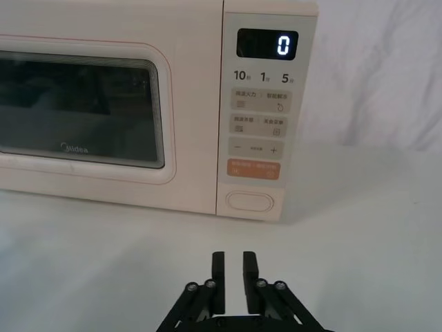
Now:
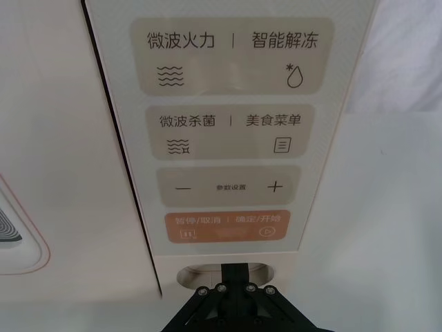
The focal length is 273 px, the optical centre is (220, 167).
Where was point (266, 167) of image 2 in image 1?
[270, 141]
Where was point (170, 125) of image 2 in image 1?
[237, 120]
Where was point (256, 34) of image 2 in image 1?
[268, 94]
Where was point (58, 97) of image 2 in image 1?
[204, 107]
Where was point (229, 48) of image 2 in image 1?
[260, 97]
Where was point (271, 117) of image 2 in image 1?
[272, 120]
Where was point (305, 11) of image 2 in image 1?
[283, 88]
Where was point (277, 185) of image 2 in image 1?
[274, 149]
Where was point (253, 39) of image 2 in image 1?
[267, 95]
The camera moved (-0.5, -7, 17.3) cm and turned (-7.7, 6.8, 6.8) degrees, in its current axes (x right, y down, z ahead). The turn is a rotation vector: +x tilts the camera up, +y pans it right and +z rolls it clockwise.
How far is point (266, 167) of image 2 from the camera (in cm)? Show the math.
Same point in image 1: (270, 141)
Lens distortion: small
Without the rotation = (270, 141) rotated by (7.7, -6.8, -6.8) degrees = (232, 100)
Parallax in y = 100 − 167 = -67 px
Pixels from centre = 100 − 167 = -67 px
Depth = (focal length × move down − pixels from centre × move ahead) ÷ parallax = (273 × (-7) − (-67) × 17.3) ÷ (-67) = (-1911 − (-1159.1)) ÷ (-67) = -751.9 ÷ (-67) = 11.2 cm
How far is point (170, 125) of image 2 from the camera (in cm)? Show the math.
Same point in image 1: (237, 120)
Lens distortion: small
Without the rotation = (237, 120) rotated by (7.7, -6.8, -6.8) degrees = (196, 81)
Parallax in y = 81 − 125 = -44 px
Pixels from centre = 81 − 167 = -86 px
Depth = (focal length × move down − pixels from centre × move ahead) ÷ parallax = (273 × (-7) − (-86) × 17.3) ÷ (-44) = (-1911 − (-1487.8)) ÷ (-44) = -423.2 ÷ (-44) = 9.6 cm
